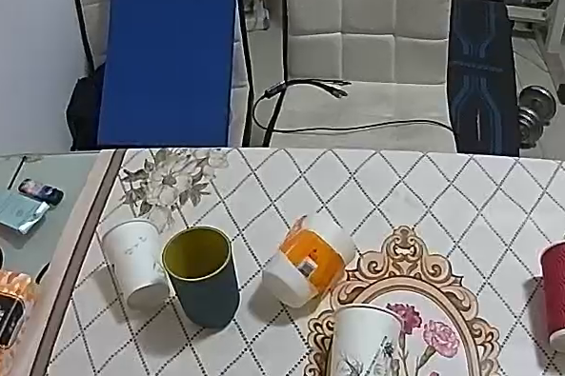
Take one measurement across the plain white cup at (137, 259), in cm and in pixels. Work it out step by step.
True size ≈ 12.0 cm
Edges: (122, 220), (158, 312)
Size in pixels = √((158 - 122)² + (312 - 220)²) = 99 px
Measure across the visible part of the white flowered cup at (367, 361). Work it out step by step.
True size ≈ 6.8 cm
Edges: (330, 356), (396, 366)
Size in pixels = √((396 - 330)² + (366 - 356)²) = 67 px
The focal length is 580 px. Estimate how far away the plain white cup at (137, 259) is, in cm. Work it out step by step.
Distance from the camera = focal length × true size / size in pixels = 580 × 12.0 / 99 = 70.3 cm
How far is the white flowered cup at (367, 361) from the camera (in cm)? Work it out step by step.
Distance from the camera = focal length × true size / size in pixels = 580 × 6.8 / 67 = 58.9 cm
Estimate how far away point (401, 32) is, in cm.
134.4
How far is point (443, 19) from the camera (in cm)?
130.2
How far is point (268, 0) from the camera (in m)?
2.150
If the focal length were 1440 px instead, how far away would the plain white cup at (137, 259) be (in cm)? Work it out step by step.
Distance from the camera = focal length × true size / size in pixels = 1440 × 12.0 / 99 = 174.5 cm
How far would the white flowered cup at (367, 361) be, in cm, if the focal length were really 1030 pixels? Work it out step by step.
Distance from the camera = focal length × true size / size in pixels = 1030 × 6.8 / 67 = 104.5 cm
